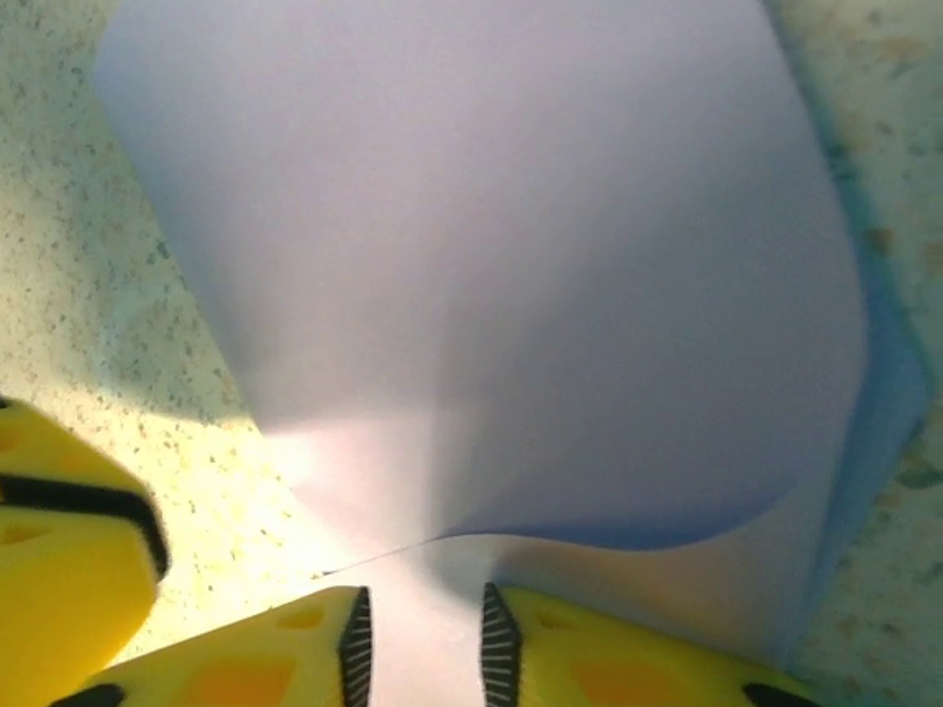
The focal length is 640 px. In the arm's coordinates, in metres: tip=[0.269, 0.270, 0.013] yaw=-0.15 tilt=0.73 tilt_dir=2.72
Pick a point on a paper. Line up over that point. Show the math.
Paper: pixel (510, 243)
Going straight down, the gripper lands at: (460, 597)
Offset right in the image ≈ 0.008 m
Offset up in the image ≈ 0.054 m
Image right, in the arm's axes = (cos(yaw), sin(yaw)) = (cos(-0.15), sin(-0.15)) = (0.989, -0.149)
Image up, in the arm's axes = (-sin(yaw), cos(yaw)) = (0.149, 0.989)
Move = offset right × image right + offset up × image up = 0.008 × (0.989, -0.149) + 0.054 × (0.149, 0.989) = (0.016, 0.052) m
Target = tip + move = (0.269, 0.270) + (0.016, 0.052) = (0.285, 0.322) m
Length of the move = √(0.016² + 0.052²) = 0.054 m
Lined up before moving (within 0.02 m)? 0.054 ≥ 0.02, so no
